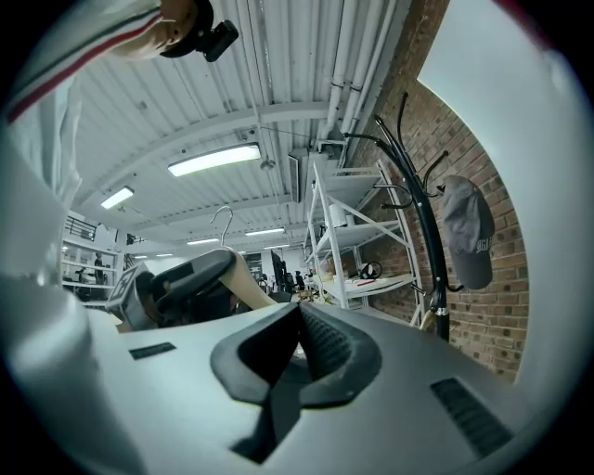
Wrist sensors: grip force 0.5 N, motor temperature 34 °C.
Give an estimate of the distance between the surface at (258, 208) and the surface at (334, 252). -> 2.79 m
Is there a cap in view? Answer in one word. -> Yes
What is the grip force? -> 0.5 N
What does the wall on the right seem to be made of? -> It seems to be made of brick.
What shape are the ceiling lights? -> They are long rectangles.
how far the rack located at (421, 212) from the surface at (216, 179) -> 2.82 m
